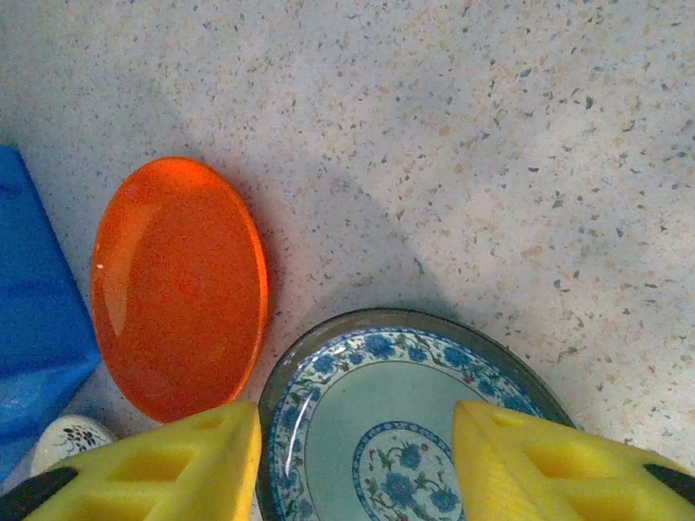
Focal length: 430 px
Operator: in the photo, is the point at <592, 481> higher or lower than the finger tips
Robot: lower
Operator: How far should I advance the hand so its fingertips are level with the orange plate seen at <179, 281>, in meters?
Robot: 0.15 m
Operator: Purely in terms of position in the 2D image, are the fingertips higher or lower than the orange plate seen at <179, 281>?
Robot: lower
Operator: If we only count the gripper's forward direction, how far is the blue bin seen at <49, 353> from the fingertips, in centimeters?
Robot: 15 cm
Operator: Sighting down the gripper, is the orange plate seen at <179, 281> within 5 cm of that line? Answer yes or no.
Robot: no
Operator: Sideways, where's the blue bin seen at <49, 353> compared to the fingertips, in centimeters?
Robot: 19 cm left
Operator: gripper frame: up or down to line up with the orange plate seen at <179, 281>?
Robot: down
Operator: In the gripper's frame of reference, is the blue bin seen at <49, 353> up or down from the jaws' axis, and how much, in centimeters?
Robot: 10 cm down
